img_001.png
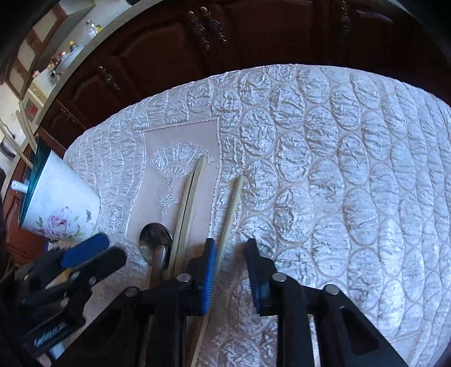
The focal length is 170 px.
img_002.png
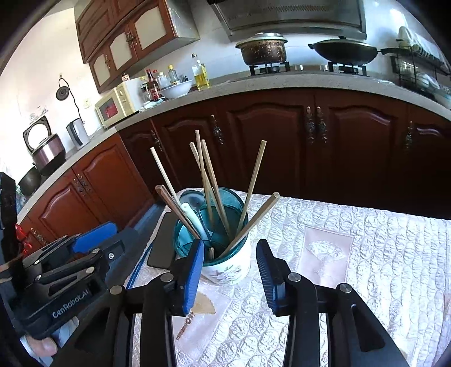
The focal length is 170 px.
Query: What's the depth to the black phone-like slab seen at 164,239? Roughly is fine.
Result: 16 inches
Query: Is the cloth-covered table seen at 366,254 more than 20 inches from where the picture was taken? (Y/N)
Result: N
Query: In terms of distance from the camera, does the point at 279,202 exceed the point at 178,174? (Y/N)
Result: N
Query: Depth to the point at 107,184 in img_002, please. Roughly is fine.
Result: 38 inches
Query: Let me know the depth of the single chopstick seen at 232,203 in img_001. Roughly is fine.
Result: 5 inches
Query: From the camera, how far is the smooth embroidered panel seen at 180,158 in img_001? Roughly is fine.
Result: 7 inches
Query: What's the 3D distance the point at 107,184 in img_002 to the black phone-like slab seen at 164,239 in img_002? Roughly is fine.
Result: 34 inches
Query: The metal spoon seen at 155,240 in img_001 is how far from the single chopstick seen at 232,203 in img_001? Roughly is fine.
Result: 3 inches
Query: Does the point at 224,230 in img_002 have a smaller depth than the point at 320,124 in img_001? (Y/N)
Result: N
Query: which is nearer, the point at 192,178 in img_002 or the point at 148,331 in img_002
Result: The point at 148,331 in img_002
